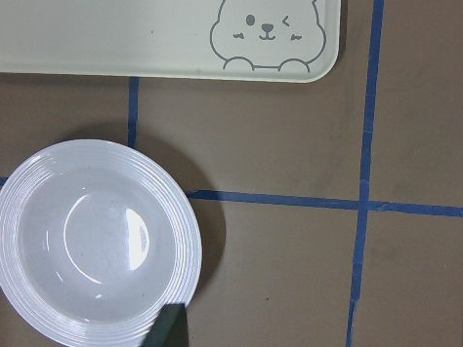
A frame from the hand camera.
Does moving the round plate at <95, 237> to the image centre require increasing its x-coordinate?
a) no b) yes
Answer:
b) yes
Sliding the round plate at <95, 237> straight sideways out of the frame, which way is the shorter trip, right or left?
a) right b) left
Answer:
b) left
